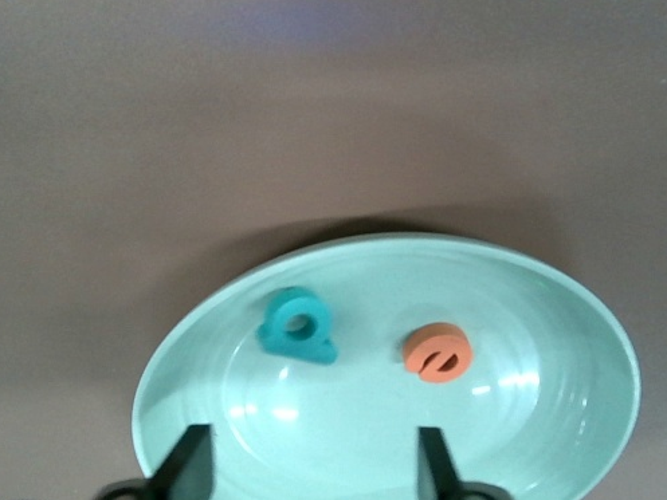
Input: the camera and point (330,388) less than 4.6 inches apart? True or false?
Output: False.
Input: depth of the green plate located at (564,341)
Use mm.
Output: 198 millimeters.
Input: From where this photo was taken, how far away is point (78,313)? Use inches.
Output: 7.8 inches.
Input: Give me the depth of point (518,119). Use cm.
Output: 16.2 centimeters.
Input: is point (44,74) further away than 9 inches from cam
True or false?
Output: False.
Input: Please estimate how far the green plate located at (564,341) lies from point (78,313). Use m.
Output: 0.186 meters.
